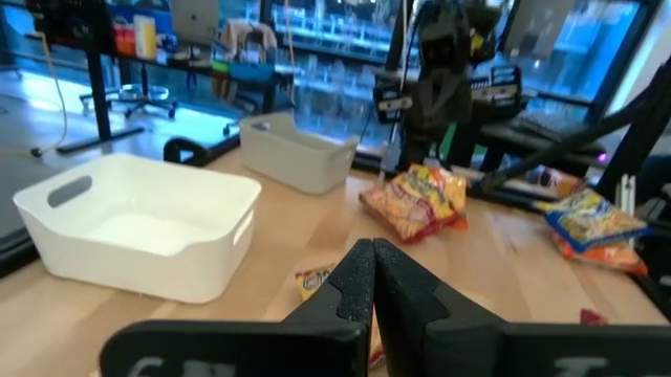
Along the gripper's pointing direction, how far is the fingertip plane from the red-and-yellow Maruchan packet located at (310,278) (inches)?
Projected onto the approach axis, the distance from the fingertips to the red-and-yellow Maruchan packet located at (310,278) comes to 8.0 inches.
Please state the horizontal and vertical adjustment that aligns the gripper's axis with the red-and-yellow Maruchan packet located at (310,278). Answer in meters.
In the end effector's frame, pointing the fingers straight at the red-and-yellow Maruchan packet located at (310,278) calls for a shift of 0.040 meters left and 0.149 meters down.
